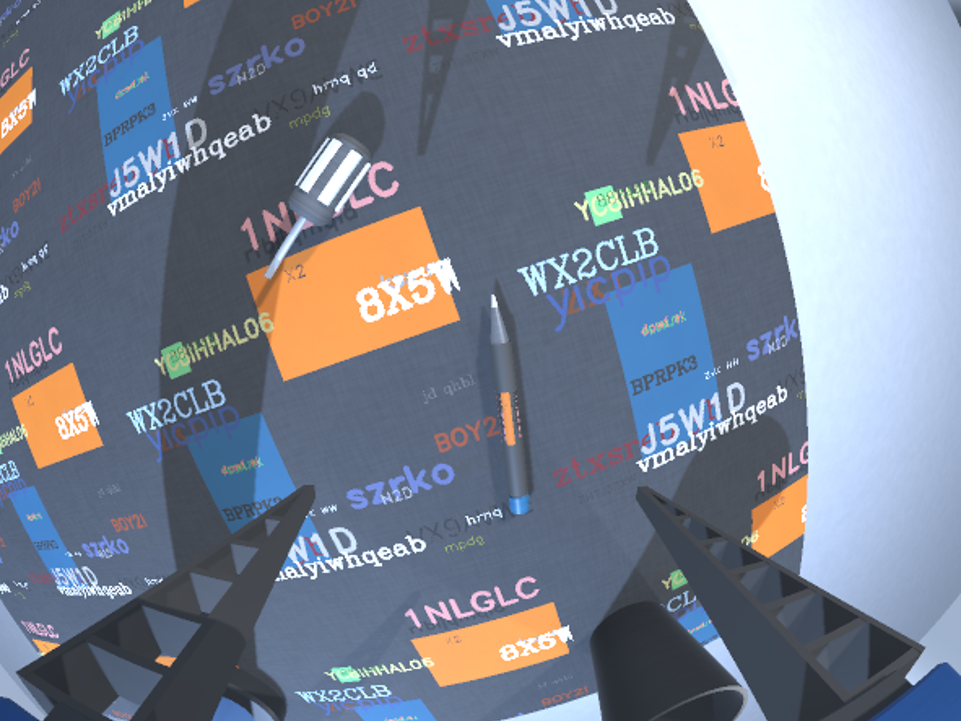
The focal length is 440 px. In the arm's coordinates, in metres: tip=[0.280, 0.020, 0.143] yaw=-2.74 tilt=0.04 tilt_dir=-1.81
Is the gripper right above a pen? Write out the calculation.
Pen: at (508, 414)
Going straight down, the gripper lands at: (464, 411)
Offset right in the picture ≈ 0.020 m
Offset up in the picture ≈ 0.002 m
Picture right, in the arm's axes = (cos(yaw), sin(yaw)) = (cos(-2.74), sin(-2.74)) = (-0.920, -0.391)
Picture up, in the arm's axes = (-sin(yaw), cos(yaw)) = (0.391, -0.920)
Move = offset right · picture right + offset up · picture up = 0.020 · (-0.920, -0.391) + 0.002 · (0.391, -0.920) = (-0.018, -0.010) m
Goal = tip + move = (0.280, 0.020) + (-0.018, -0.010) = (0.262, 0.010) m
Length of the move = √((-0.018)² + (-0.010)²) = 0.021 m
Lined up (within 0.02 m)? 0.021 ≥ 0.02, so no
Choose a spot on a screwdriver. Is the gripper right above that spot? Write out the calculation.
Screwdriver: at (324, 186)
Going straight down, the gripper lands at: (464, 411)
Offset right in the picture ≈ -0.062 m
Offset up in the picture ≈ 0.101 m
Picture right, in the arm's axes = (cos(yaw), sin(yaw)) = (cos(-2.74), sin(-2.74)) = (-0.920, -0.391)
Picture up, in the arm's axes = (-sin(yaw), cos(yaw)) = (0.391, -0.920)
Move = offset right · picture right + offset up · picture up = -0.062 · (-0.920, -0.391) + 0.101 · (0.391, -0.920) = (0.097, -0.069) m
Goal = tip + move = (0.280, 0.020) + (0.097, -0.069) = (0.377, -0.049) m
Length of the move = √(0.097² + (-0.069)²) = 0.119 m
Lined up (within 0.02 m)? 0.119 ≥ 0.02, so no
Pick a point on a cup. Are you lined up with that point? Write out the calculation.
Cup: at (659, 672)
Going straight down, the gripper lands at: (464, 411)
Offset right in the picture ≈ 0.104 m
Offset up in the picture ≈ -0.128 m
Picture right, in the arm's axes = (cos(yaw), sin(yaw)) = (cos(-2.74), sin(-2.74)) = (-0.920, -0.391)
Picture up, in the arm's axes = (-sin(yaw), cos(yaw)) = (0.391, -0.920)
Move = offset right · picture right + offset up · picture up = 0.104 · (-0.920, -0.391) + (-0.128) · (0.391, -0.920) = (-0.146, 0.077) m
Goal = tip + move = (0.280, 0.020) + (-0.146, 0.077) = (0.134, 0.097) m
Length of the move = √((-0.146)² + 0.077²) = 0.165 m
Lined up (within 0.02 m)? 0.165 ≥ 0.02, so no
